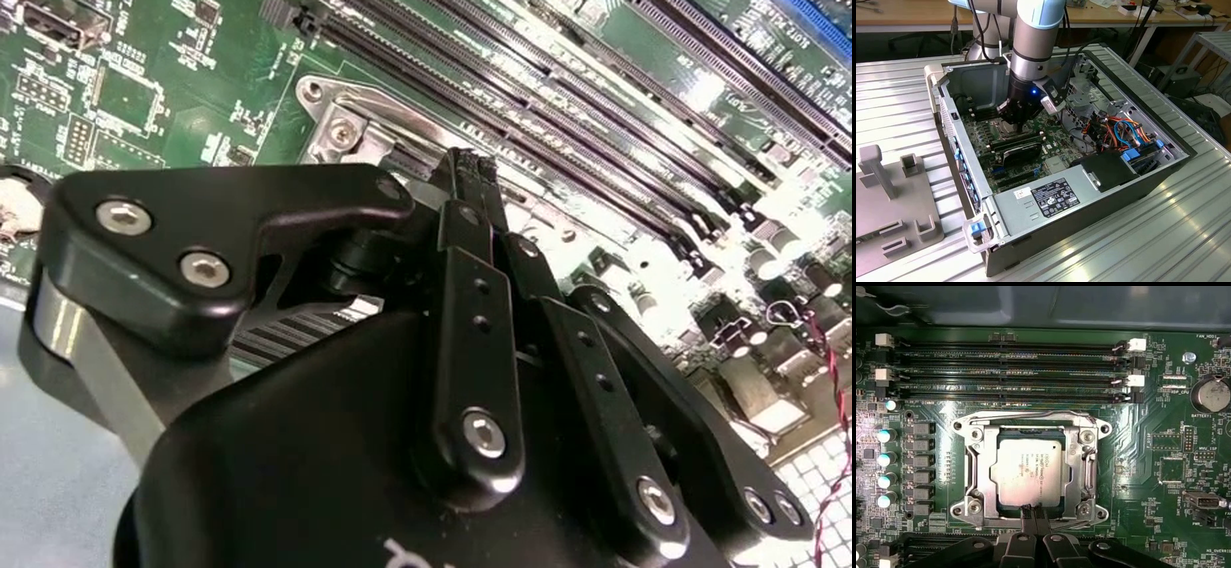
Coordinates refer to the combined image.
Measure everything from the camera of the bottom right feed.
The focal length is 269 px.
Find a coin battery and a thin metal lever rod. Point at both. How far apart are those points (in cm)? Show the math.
Coin battery: pixel (1209, 394), depth ≈ 16.4 cm
Thin metal lever rod: pixel (1027, 416), depth ≈ 16.9 cm
Offset across the image ≈ 11.3 cm
Depth offset = 16.9 - 16.4 = 0.5 cm
Total distance = √(offset across the image² + depth offset²) = √(11.3² + 0.5²) = 11.3 cm
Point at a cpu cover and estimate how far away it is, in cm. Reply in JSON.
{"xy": [1082, 463], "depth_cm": 16.6}
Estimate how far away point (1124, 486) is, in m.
0.173
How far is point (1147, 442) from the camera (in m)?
0.172
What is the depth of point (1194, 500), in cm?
16.3
